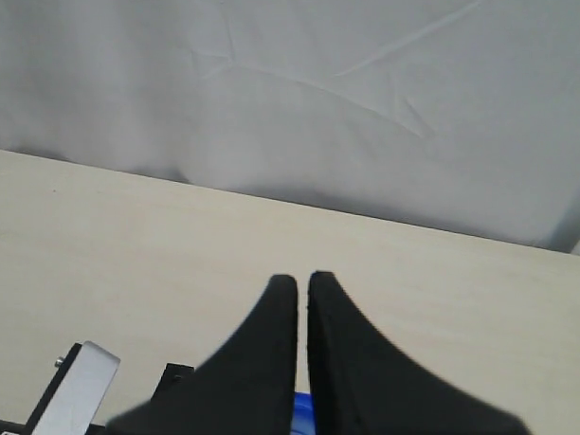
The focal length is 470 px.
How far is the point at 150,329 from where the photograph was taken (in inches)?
18.53

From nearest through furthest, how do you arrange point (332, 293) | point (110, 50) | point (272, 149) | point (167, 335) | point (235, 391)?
point (235, 391), point (332, 293), point (167, 335), point (110, 50), point (272, 149)

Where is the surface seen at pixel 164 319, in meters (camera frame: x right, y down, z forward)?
(-0.128, 0.104, 0.481)

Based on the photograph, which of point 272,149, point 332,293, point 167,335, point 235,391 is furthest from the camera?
point 272,149

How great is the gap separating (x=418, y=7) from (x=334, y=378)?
1.546ft

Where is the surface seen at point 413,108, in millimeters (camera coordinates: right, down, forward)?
(143, -126, 537)

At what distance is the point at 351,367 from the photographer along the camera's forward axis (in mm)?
73

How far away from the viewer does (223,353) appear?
0.078 metres

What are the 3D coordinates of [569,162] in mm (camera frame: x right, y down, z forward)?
(325, -64, 549)

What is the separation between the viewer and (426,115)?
54.0cm

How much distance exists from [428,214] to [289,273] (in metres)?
0.222

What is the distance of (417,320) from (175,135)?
1.217 ft

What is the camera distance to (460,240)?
2.033ft

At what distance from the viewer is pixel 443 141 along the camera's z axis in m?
0.561

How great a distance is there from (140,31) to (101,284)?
0.919 ft

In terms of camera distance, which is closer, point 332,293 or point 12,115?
point 332,293

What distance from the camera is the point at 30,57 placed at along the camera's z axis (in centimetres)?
55.6

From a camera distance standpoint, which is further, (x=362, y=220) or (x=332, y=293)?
(x=362, y=220)

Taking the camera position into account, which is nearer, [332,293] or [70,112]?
[332,293]

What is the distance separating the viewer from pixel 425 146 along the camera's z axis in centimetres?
56.9

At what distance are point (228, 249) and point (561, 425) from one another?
1.236ft

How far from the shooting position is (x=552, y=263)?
604 millimetres

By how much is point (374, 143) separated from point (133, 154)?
32.6cm
